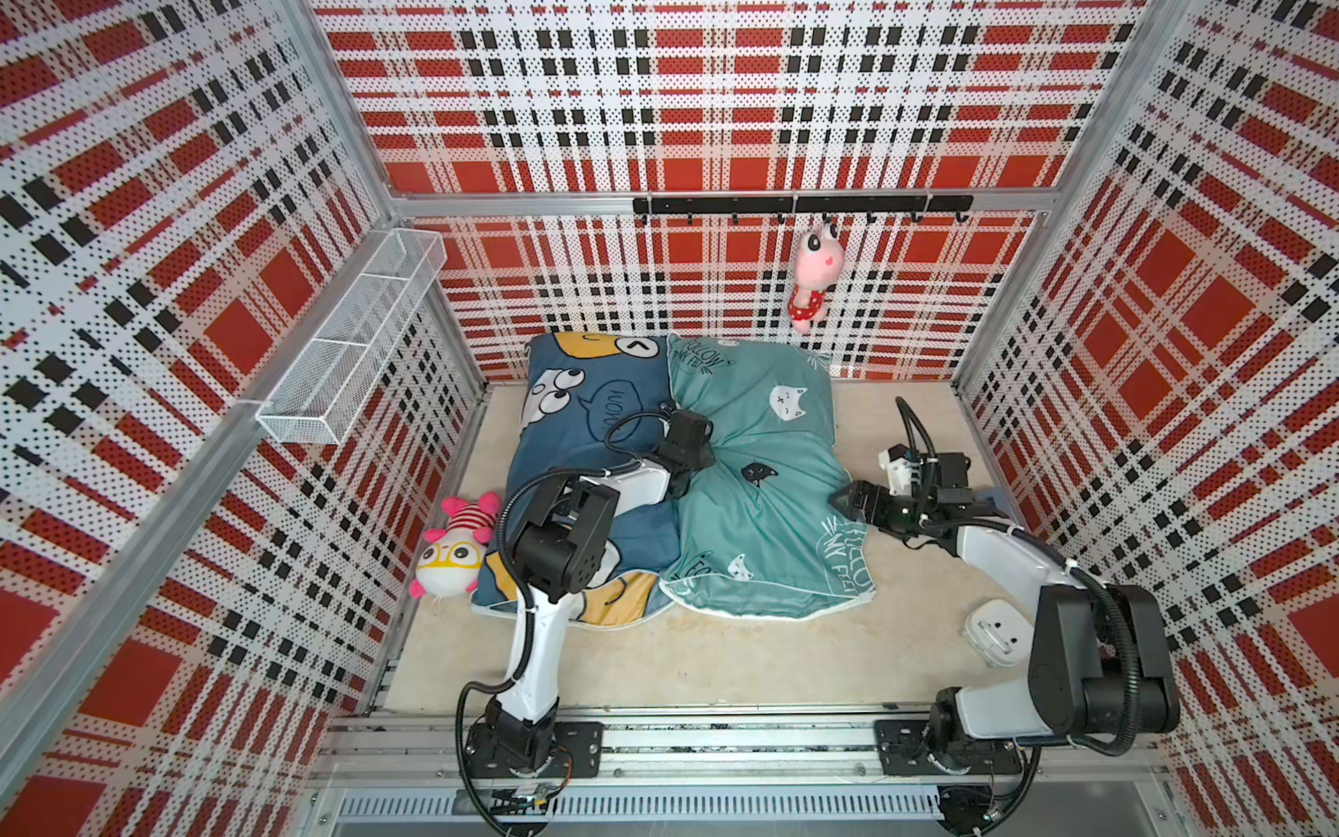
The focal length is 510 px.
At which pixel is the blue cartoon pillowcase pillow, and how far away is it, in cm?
(590, 400), 99.6 cm
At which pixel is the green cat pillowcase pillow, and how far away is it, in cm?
(763, 531), 90.8 cm
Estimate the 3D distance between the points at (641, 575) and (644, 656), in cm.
13.3
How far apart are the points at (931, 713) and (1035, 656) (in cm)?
27.4
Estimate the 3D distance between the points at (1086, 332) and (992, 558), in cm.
54.0
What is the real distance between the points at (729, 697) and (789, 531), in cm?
28.3
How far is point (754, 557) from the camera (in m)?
0.904
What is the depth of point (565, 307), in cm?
112.5
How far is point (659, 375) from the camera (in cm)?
114.3
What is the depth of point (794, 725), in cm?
78.0
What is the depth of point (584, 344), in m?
1.126
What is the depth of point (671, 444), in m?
0.842
